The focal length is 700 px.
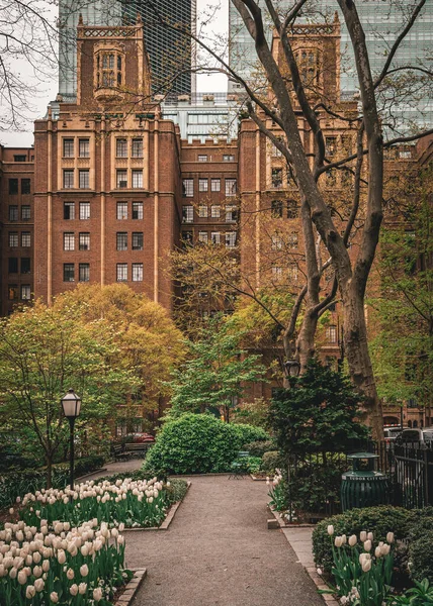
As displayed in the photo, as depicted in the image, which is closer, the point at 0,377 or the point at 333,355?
the point at 0,377

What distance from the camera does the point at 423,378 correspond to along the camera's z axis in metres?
32.5

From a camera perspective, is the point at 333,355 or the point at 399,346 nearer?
the point at 399,346

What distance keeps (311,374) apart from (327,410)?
88 cm

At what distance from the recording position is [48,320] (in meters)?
23.1

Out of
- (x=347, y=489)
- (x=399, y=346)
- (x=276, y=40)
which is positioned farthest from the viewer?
(x=276, y=40)

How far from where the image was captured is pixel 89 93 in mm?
65875

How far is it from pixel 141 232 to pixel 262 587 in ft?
198

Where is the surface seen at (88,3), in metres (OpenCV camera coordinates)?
(-2.19, -5.14, 11.92)

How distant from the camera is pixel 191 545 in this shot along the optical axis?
1166 centimetres

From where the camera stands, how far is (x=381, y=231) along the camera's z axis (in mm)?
32844

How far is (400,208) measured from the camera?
2400cm

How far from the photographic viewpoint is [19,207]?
78.1 m

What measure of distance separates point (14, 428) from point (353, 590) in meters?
18.8

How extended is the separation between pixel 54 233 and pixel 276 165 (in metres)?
23.5

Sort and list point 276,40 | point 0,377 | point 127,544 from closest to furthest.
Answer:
point 127,544
point 0,377
point 276,40

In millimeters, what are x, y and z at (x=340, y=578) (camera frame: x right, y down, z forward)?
(1267, 2818, 7105)

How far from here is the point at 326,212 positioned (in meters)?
14.5

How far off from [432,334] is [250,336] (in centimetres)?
2527

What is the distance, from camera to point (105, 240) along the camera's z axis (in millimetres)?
67375

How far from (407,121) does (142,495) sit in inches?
515

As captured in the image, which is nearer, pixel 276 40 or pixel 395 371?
pixel 395 371

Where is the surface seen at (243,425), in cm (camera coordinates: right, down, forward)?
(116, 532, 3006)
